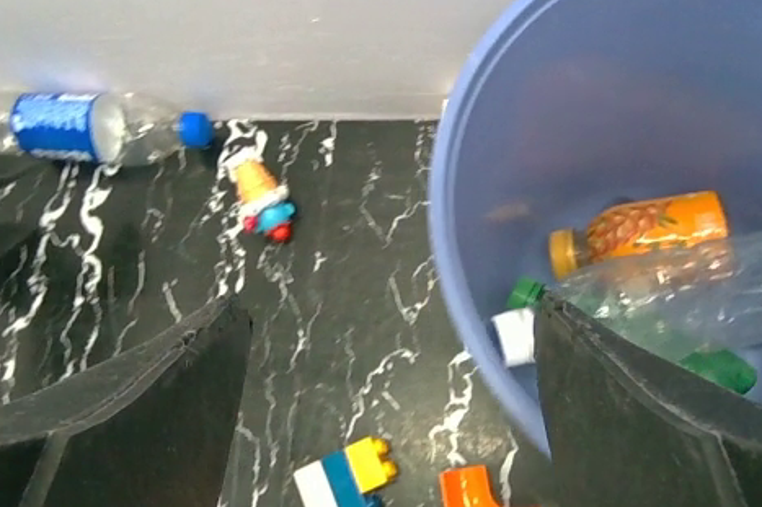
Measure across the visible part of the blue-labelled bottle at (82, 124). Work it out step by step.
Real size: about 5.9 cm
Edges: (82, 159), (83, 92)
Apparent size = sqrt((83 - 82)^2 + (159 - 92)^2) = 67 px
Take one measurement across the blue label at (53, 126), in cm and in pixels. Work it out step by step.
Real size: about 5.8 cm
Edges: (53, 93), (53, 158)
Apparent size = 158 - 93 = 65 px
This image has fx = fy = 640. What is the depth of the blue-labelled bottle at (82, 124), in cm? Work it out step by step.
Depth = focal length * real size / apparent size = 640 * 5.9 / 67 = 56.4 cm
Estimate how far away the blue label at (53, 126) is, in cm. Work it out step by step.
Depth = focal length * real size / apparent size = 640 * 5.8 / 65 = 57.1 cm
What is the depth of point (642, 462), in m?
0.084
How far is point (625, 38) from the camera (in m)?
0.306
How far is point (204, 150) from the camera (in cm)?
58.4
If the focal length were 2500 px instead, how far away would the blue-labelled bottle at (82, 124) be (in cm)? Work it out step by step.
Depth = focal length * real size / apparent size = 2500 * 5.9 / 67 = 220.1 cm
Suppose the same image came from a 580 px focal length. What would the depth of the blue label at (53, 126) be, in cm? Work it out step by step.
Depth = focal length * real size / apparent size = 580 * 5.8 / 65 = 51.8 cm
